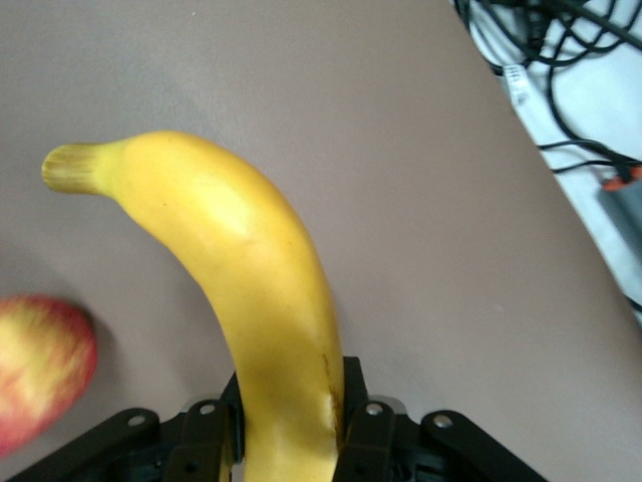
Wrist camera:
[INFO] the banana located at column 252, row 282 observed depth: 107 millimetres
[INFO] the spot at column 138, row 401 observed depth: 241 millimetres
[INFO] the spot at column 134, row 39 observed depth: 234 millimetres
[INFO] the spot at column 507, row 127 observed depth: 271 millimetres
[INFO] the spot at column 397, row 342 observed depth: 266 millimetres
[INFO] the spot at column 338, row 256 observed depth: 258 millimetres
